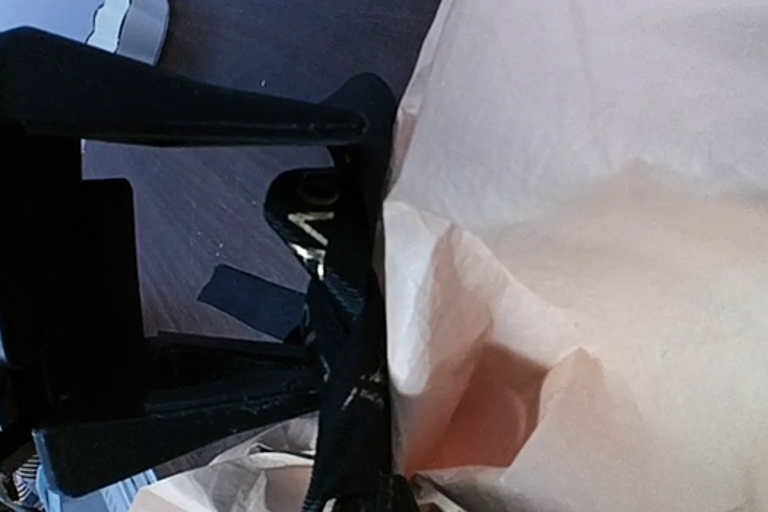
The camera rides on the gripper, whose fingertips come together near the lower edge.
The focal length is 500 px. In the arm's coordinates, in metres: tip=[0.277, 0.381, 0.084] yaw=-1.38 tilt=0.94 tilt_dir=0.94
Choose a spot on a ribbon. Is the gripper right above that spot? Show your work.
Ribbon: at (347, 322)
Going straight down, the gripper lands at: (528, 436)
Gap right in the picture ≈ -0.006 m
Gap up in the picture ≈ 0.037 m
Picture right, in the arm's axes = (cos(yaw), sin(yaw)) = (cos(-1.38), sin(-1.38)) = (0.190, -0.982)
Picture up, in the arm's axes = (-sin(yaw), cos(yaw)) = (0.982, 0.190)
Move = gap right · picture right + gap up · picture up = -0.006 · (0.190, -0.982) + 0.037 · (0.982, 0.190) = (0.035, 0.013) m
Target = tip + move = (0.277, 0.381) + (0.035, 0.013) = (0.312, 0.394) m
Length of the move = √(0.035² + 0.013²) = 0.037 m
Lined up (within 0.02 m)? 0.037 ≥ 0.02, so no
